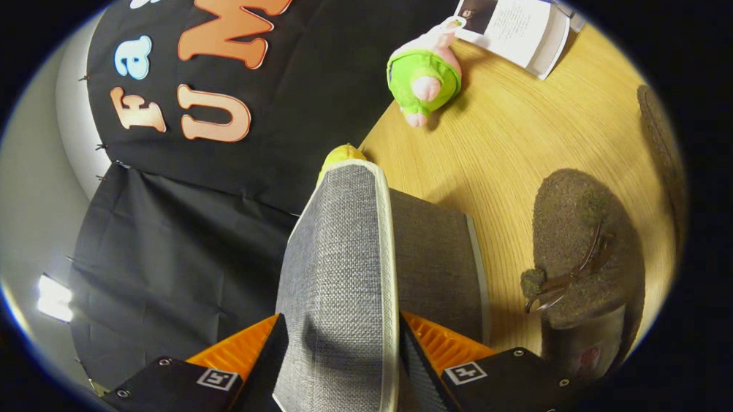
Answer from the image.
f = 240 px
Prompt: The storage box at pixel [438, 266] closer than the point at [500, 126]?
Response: yes

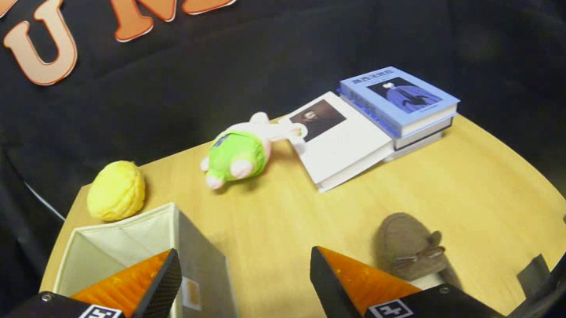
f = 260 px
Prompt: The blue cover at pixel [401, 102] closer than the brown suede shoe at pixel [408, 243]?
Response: no

